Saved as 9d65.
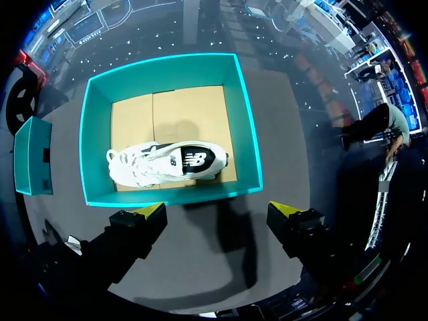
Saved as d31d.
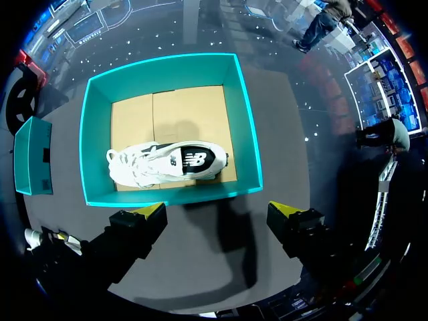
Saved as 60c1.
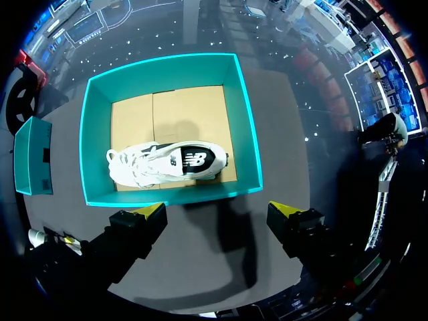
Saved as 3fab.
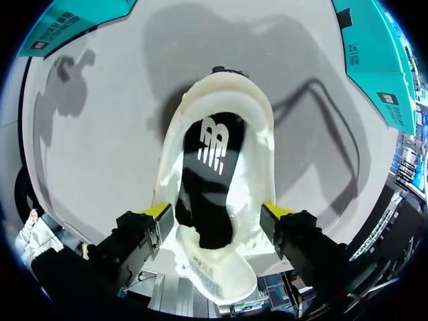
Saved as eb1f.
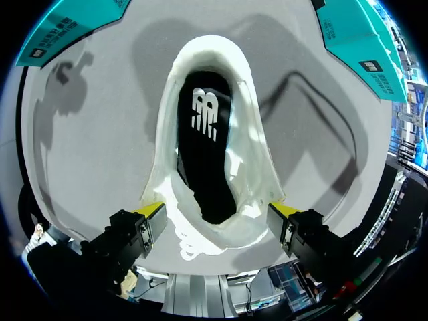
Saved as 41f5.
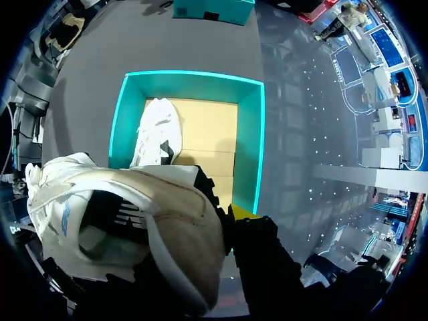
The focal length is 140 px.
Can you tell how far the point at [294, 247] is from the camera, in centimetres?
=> 44.8
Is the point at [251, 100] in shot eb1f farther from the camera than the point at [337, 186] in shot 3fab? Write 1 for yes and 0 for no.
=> 0
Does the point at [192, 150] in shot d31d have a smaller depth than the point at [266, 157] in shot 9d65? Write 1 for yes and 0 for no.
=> 1
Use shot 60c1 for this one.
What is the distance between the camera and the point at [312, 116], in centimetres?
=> 46.6
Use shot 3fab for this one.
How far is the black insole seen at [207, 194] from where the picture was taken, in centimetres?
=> 15.5
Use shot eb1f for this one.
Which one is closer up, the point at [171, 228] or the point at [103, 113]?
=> point at [103, 113]
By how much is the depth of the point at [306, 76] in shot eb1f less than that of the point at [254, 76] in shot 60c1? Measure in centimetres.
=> 25.2
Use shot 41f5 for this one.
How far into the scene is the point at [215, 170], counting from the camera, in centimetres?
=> 38.6
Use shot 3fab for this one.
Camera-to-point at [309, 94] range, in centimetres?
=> 16.7
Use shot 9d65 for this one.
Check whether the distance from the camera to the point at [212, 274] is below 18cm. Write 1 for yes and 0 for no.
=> 0
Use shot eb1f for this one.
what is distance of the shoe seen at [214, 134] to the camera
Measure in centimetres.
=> 15.8
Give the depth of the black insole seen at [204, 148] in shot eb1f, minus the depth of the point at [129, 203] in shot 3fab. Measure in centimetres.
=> -4.2
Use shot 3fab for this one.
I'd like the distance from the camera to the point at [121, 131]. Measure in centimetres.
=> 16.8
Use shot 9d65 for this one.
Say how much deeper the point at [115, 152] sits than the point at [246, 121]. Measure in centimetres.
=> 4.7
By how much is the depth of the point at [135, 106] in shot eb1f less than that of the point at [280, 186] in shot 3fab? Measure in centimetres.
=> 3.6
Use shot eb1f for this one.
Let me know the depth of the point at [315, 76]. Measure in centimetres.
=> 18.2
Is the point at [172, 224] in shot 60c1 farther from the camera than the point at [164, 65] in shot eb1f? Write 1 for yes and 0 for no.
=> 1
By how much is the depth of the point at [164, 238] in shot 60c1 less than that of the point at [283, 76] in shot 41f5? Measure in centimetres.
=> 9.8
